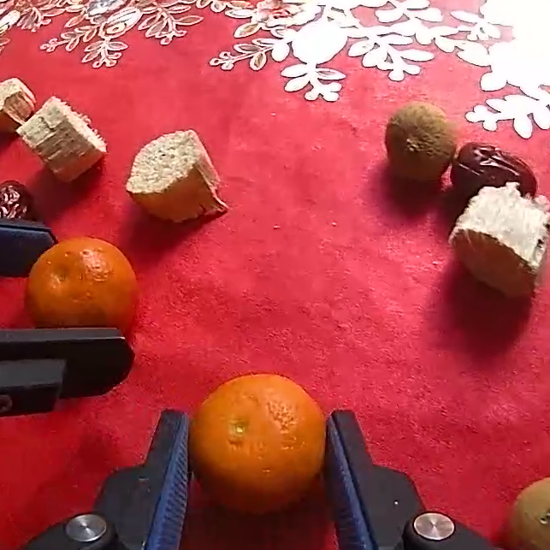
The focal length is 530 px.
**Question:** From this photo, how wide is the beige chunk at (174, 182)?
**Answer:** approximately 2.8 cm

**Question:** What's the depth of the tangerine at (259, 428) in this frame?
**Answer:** approximately 10.8 cm

